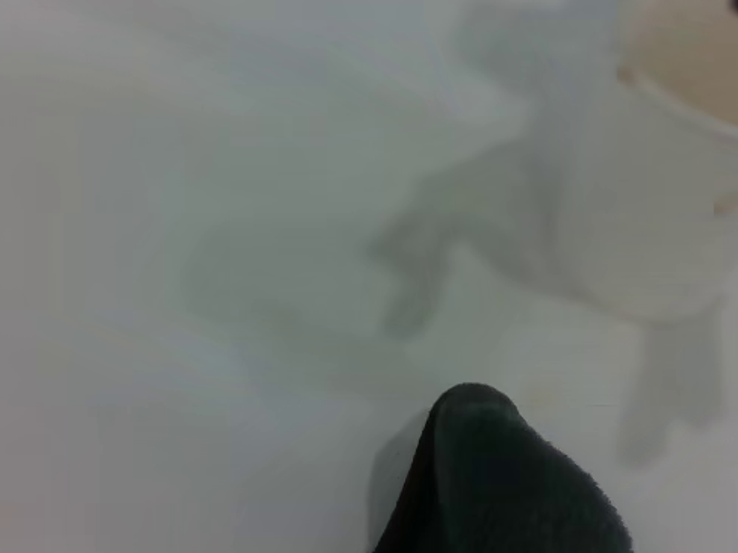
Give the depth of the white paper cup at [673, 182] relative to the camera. 22.8 cm.
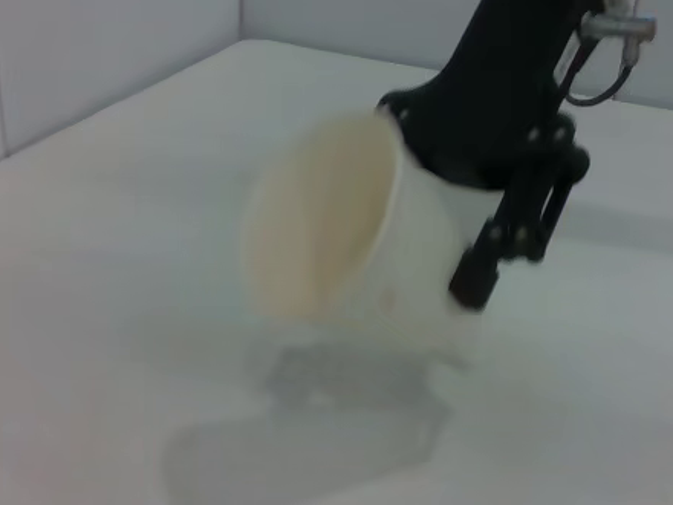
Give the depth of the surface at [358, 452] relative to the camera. 41.3 cm.
